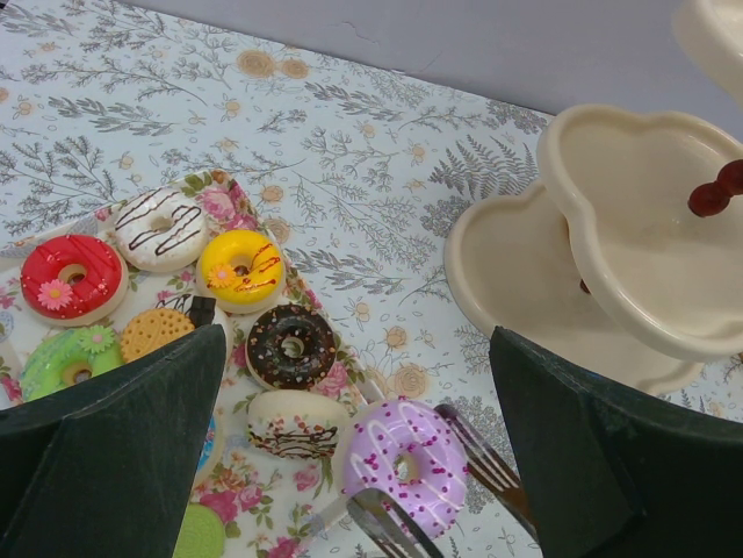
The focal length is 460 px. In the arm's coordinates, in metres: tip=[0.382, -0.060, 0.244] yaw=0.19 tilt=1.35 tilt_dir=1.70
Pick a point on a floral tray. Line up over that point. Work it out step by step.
Floral tray: pixel (274, 502)
Spot straight below the gripper: (296, 418)
Offset right in the image ≈ -0.003 m
Offset up in the image ≈ -0.046 m
Image right, in the arm's axes = (cos(yaw), sin(yaw)) = (cos(0.19), sin(0.19)) = (0.982, 0.189)
Image up, in the arm's axes = (-sin(yaw), cos(yaw)) = (-0.189, 0.982)
Move = offset right * image right + offset up * image up = -0.003 * (0.982, 0.189) + (-0.046) * (-0.189, 0.982) = (0.006, -0.046) m
Goal = tip + move = (0.382, -0.060) + (0.006, -0.046) = (0.388, -0.106) m
Length of the move = sqrt(0.006^2 + (-0.046)^2) = 0.046 m
Lined up already (within 0.02 m)? 0.046 >= 0.02, so no
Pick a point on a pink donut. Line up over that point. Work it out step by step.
Pink donut: pixel (392, 430)
Spot straight below the gripper: (296, 418)
Offset right in the image ≈ 0.038 m
Offset up in the image ≈ -0.016 m
Image right, in the arm's axes = (cos(yaw), sin(yaw)) = (cos(0.19), sin(0.19)) = (0.982, 0.189)
Image up, in the arm's axes = (-sin(yaw), cos(yaw)) = (-0.189, 0.982)
Move = offset right * image right + offset up * image up = 0.038 * (0.982, 0.189) + (-0.016) * (-0.189, 0.982) = (0.040, -0.009) m
Goal = tip + move = (0.382, -0.060) + (0.040, -0.009) = (0.422, -0.069) m
Length of the move = sqrt(0.040^2 + (-0.009)^2) = 0.041 m
Lined up already (within 0.02 m)? 0.041 >= 0.02, so no
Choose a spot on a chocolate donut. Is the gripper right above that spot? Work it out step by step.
Chocolate donut: pixel (297, 324)
Spot straight below the gripper: (296, 418)
Offset right in the image ≈ 0.001 m
Offset up in the image ≈ 0.075 m
Image right, in the arm's axes = (cos(yaw), sin(yaw)) = (cos(0.19), sin(0.19)) = (0.982, 0.189)
Image up, in the arm's axes = (-sin(yaw), cos(yaw)) = (-0.189, 0.982)
Move = offset right * image right + offset up * image up = 0.001 * (0.982, 0.189) + 0.075 * (-0.189, 0.982) = (-0.013, 0.074) m
Goal = tip + move = (0.382, -0.060) + (-0.013, 0.074) = (0.369, 0.014) m
Length of the move = sqrt((-0.013)^2 + 0.074^2) = 0.075 m
Lined up (within 0.02 m)? 0.075 >= 0.02, so no
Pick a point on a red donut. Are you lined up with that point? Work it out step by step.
Red donut: pixel (73, 278)
Spot straight below the gripper: (296, 418)
Offset right in the image ≈ -0.163 m
Offset up in the image ≈ 0.097 m
Image right, in the arm's axes = (cos(yaw), sin(yaw)) = (cos(0.19), sin(0.19)) = (0.982, 0.189)
Image up, in the arm's axes = (-sin(yaw), cos(yaw)) = (-0.189, 0.982)
Move = offset right * image right + offset up * image up = -0.163 * (0.982, 0.189) + 0.097 * (-0.189, 0.982) = (-0.178, 0.064) m
Goal = tip + move = (0.382, -0.060) + (-0.178, 0.064) = (0.204, 0.004) m
Length of the move = sqrt((-0.178)^2 + 0.064^2) = 0.189 m
Lined up (within 0.02 m)? 0.189 >= 0.02, so no
